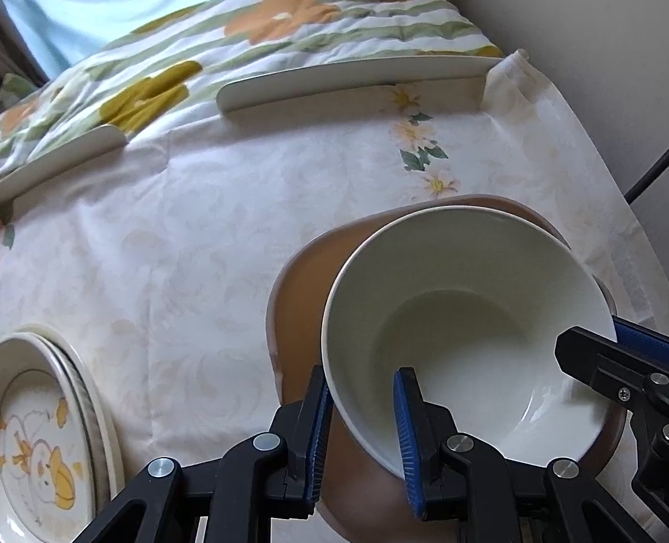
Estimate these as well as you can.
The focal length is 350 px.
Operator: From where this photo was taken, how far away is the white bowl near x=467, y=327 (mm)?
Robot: 147 millimeters
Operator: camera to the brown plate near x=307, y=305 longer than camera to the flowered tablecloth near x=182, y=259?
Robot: no
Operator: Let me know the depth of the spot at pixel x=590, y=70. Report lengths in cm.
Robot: 48.8 centimeters
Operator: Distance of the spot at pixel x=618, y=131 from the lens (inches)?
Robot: 18.7 inches
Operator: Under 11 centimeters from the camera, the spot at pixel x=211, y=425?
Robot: no
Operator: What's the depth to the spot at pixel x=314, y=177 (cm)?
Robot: 25.1 centimeters
